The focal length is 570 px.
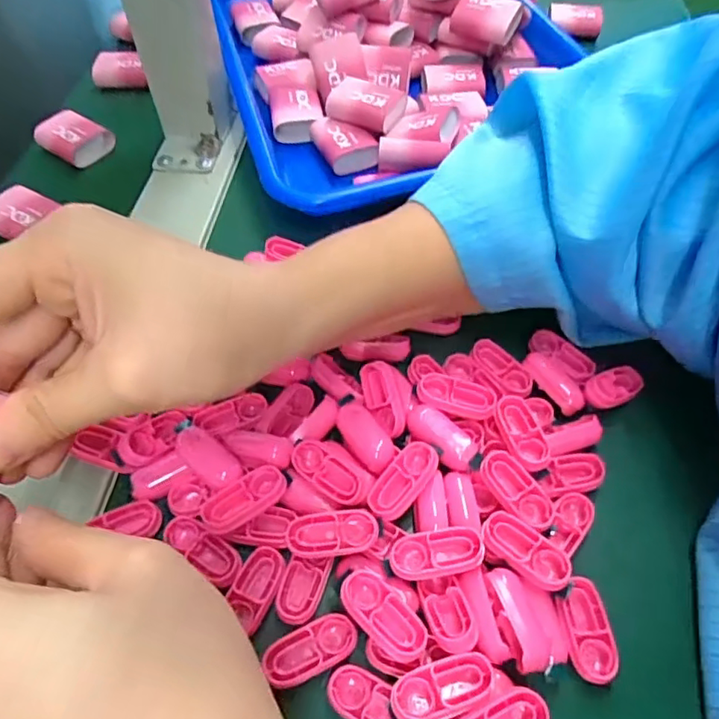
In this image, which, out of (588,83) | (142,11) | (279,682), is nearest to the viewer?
(279,682)

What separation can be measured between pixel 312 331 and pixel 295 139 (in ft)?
0.727

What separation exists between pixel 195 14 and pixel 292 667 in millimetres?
343

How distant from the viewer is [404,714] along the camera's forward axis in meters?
0.179

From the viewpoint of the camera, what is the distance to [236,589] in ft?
0.692

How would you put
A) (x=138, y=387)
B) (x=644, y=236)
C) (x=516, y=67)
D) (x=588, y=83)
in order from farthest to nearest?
(x=516, y=67) → (x=588, y=83) → (x=644, y=236) → (x=138, y=387)

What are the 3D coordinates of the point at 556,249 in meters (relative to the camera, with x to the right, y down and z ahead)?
(0.081, -0.045, 0.235)

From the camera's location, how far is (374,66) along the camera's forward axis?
397 millimetres

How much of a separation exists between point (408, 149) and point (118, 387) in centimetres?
23.0

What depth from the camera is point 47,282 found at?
170 mm

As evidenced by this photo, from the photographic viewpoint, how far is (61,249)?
0.552 feet

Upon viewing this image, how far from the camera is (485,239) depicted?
0.766 feet

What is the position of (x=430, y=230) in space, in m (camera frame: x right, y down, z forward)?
(0.029, -0.053, 0.232)

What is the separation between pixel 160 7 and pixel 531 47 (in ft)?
0.890

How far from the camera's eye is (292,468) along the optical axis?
0.232 meters

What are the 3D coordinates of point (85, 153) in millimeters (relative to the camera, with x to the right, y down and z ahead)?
(-183, -137, 381)

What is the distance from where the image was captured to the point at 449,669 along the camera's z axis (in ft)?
0.617

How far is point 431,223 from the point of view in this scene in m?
0.233

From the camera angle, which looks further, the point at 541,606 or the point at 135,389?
the point at 541,606

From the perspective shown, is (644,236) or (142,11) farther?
(142,11)

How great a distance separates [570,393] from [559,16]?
37.8cm

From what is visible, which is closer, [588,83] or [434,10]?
[588,83]

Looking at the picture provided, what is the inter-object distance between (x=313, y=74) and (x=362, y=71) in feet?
0.112
